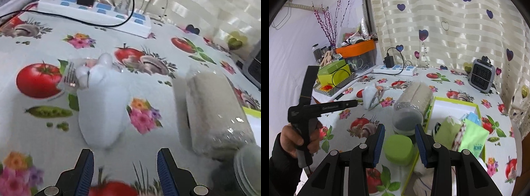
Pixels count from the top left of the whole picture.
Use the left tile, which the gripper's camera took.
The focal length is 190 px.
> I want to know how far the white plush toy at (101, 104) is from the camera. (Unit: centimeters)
18.3 cm
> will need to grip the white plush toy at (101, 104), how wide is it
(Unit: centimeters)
5.1 cm
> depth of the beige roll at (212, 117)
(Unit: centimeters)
20.9 cm
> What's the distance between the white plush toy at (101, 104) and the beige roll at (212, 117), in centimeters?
12.8 cm
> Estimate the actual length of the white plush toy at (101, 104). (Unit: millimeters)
99 mm
